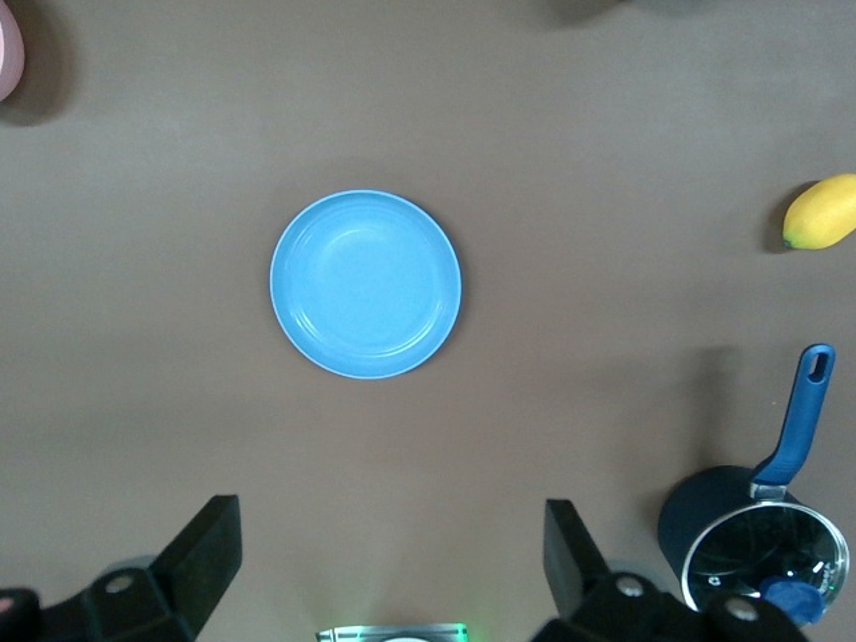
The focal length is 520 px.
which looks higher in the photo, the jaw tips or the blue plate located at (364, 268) the blue plate located at (364, 268)
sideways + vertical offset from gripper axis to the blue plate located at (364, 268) left: 2.2 inches, up: 2.9 inches
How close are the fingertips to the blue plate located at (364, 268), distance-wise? roughly 16.2 inches
